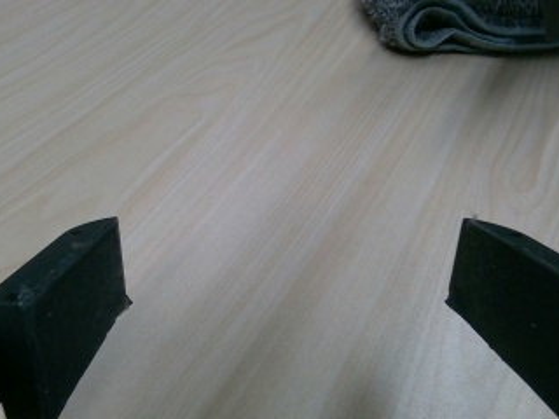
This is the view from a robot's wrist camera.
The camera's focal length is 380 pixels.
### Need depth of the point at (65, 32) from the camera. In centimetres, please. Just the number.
26.4

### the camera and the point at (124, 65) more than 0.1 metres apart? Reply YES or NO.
YES.

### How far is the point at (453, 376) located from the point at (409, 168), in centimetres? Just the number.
9.5

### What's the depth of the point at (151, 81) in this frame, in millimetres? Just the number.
229

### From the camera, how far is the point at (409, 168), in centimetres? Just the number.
18.8

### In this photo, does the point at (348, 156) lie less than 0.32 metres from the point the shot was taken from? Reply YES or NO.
YES.

